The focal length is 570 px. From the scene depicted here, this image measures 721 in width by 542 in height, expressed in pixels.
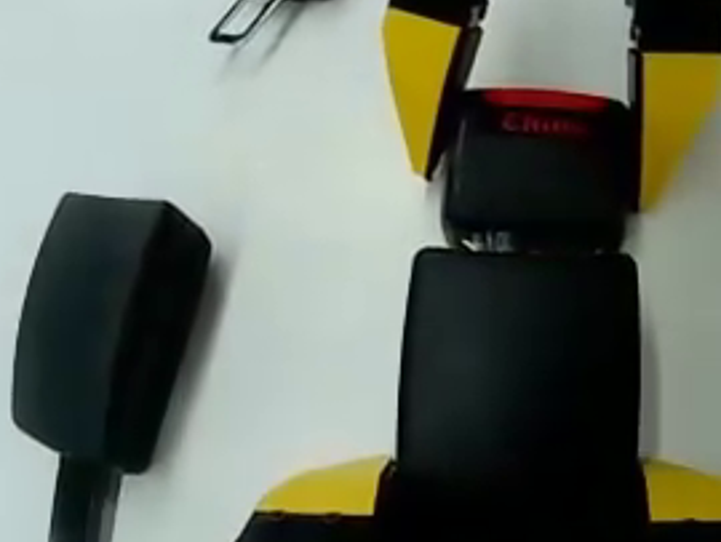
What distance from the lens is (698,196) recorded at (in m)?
0.147

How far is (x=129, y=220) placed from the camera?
0.156 metres

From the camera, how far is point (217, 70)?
219mm

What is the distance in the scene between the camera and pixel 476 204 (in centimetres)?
13.7

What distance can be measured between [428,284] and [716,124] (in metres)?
0.122

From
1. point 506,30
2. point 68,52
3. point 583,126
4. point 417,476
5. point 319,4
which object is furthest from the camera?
point 68,52

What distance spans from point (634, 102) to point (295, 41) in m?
0.142

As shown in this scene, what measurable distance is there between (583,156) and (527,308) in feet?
0.167

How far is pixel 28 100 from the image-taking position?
0.821 feet

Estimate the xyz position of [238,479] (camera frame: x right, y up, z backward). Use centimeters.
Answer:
(-3.5, -5.6, -14.4)

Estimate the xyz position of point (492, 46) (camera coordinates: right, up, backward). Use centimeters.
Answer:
(4.7, 8.2, -19.2)

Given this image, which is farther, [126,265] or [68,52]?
[68,52]

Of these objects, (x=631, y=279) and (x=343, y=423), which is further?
(x=343, y=423)

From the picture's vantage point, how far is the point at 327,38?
0.213m

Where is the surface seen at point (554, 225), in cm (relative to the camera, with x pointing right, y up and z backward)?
(4.7, 1.1, -13.2)

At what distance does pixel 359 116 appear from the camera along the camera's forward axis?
0.621ft

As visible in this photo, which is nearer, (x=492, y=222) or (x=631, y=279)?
(x=631, y=279)

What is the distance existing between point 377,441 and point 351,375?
19 mm

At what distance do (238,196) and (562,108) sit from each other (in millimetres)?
107

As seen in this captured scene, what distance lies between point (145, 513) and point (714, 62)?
19.4 centimetres

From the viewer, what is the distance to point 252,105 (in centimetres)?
20.4

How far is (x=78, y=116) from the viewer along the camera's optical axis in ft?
0.755

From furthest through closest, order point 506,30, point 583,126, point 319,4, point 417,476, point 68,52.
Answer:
1. point 68,52
2. point 319,4
3. point 506,30
4. point 583,126
5. point 417,476
